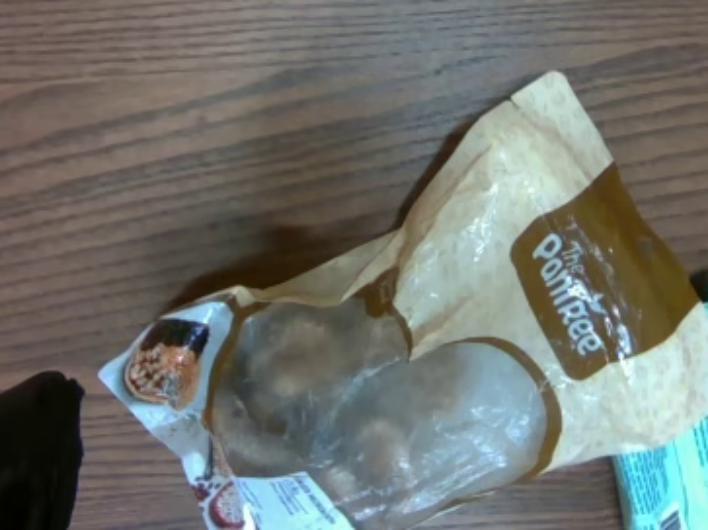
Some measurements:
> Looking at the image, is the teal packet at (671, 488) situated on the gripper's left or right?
The answer is right.
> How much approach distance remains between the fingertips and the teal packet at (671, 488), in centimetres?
The teal packet at (671, 488): 11.9 cm.
